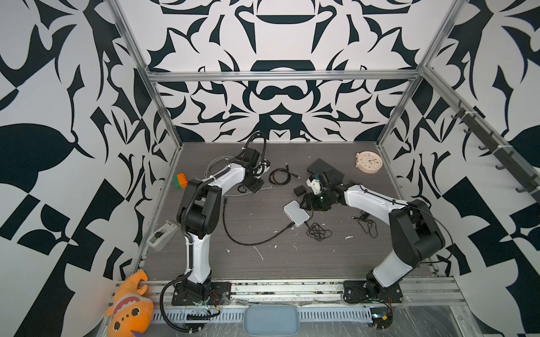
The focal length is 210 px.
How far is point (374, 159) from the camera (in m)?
1.132
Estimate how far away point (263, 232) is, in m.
0.906
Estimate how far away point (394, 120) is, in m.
1.144
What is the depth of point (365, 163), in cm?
111.7
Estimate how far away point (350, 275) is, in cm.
80.2
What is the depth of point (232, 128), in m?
1.209
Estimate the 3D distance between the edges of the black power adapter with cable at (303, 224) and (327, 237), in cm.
11.1
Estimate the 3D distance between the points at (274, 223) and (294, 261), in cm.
17.1
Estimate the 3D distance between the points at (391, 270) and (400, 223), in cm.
19.7
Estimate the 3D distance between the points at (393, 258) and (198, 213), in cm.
51.7
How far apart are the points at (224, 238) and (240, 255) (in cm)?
10.3
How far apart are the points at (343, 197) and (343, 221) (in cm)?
31.3
